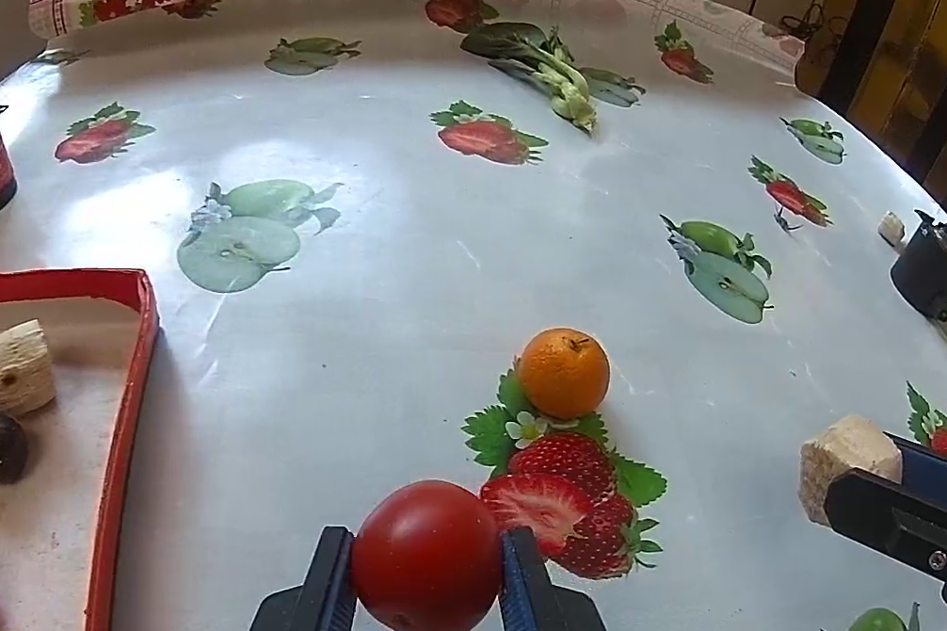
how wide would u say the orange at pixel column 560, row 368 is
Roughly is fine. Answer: About 34 millimetres
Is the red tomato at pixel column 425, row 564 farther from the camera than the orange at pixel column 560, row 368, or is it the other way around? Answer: The orange
